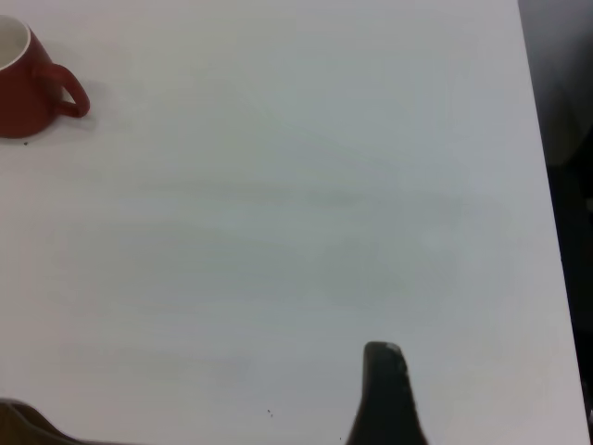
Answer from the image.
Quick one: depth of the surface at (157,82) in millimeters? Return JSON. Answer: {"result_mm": 603}
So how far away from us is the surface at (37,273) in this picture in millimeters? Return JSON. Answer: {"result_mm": 493}
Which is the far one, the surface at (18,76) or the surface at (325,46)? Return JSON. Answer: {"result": "surface at (325,46)"}
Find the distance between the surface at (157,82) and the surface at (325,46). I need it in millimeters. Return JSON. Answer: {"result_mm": 190}
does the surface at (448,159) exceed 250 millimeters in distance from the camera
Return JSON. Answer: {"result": true}
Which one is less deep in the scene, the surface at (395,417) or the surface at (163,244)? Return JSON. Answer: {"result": "surface at (395,417)"}
